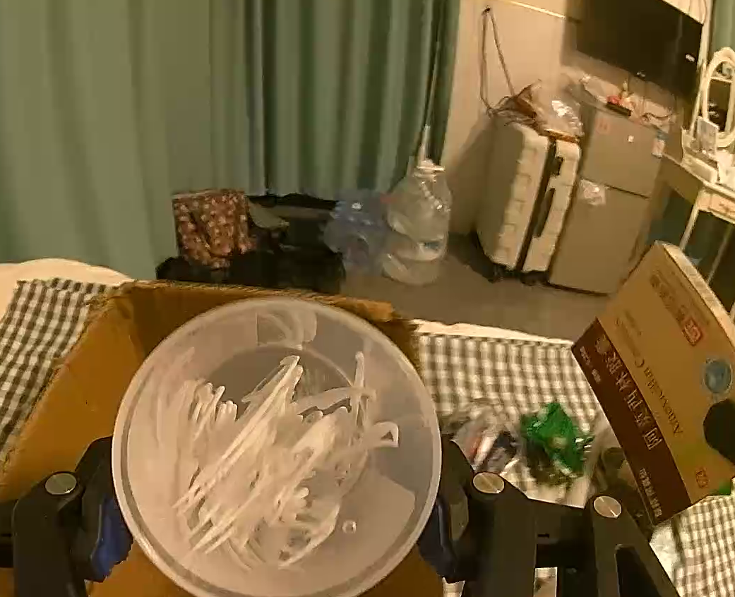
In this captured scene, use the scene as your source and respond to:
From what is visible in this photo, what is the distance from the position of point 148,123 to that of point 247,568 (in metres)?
1.218

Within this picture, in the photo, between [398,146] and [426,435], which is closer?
[426,435]

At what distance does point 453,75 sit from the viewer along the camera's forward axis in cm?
172.3

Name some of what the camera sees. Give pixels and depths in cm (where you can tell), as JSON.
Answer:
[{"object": "clear round tub", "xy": [277, 454]}, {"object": "cardboard box", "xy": [120, 369], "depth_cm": 26.9}]

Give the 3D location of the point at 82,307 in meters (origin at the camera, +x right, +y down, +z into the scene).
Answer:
(-0.311, 0.011, 0.406)

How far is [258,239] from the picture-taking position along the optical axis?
165.2 centimetres

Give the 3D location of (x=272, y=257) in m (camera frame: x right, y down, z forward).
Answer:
(-0.320, -0.137, 1.439)

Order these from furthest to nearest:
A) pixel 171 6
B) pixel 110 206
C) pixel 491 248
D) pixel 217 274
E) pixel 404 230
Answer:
pixel 491 248 → pixel 404 230 → pixel 217 274 → pixel 171 6 → pixel 110 206

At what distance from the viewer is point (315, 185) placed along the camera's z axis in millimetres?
2073

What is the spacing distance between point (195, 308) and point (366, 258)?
4.509 feet

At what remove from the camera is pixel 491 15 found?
1.552 meters

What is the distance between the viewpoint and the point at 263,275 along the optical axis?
55.71 inches

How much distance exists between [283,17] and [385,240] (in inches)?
42.46

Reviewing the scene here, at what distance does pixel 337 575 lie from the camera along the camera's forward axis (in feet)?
0.241

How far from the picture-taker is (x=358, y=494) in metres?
0.085

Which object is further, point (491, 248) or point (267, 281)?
point (491, 248)

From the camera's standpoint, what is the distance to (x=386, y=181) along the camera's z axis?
204.2 centimetres

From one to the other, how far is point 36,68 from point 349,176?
162.3 centimetres
